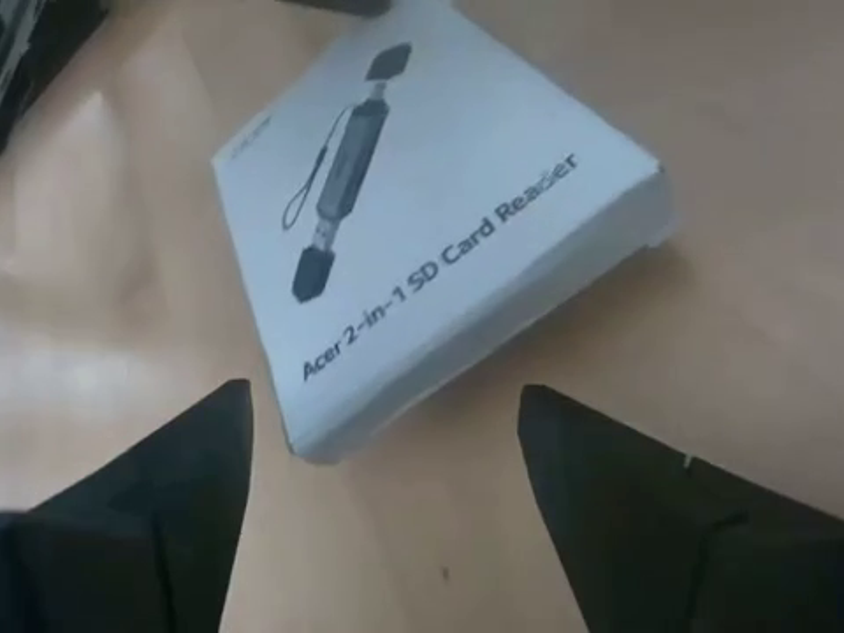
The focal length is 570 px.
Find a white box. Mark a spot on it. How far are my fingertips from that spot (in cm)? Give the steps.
Where the fingertips would meet: pixel (412, 413), depth ≈ 10.9 cm
White box: pixel (429, 210), depth ≈ 12.0 cm
Ahead = object depth - fingertip depth = 12.0 - 10.9 = 1.1 cm
Right of the fingertips ≈ 0.5 cm
Down from the fingertips ≈ -4.1 cm
Distance = √(ahead² + right² + down²) = √(1.1² + 0.5² + (-4.1)²) = 4.3 cm
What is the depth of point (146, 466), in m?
0.07
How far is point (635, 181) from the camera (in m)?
0.09
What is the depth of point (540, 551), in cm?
10.8
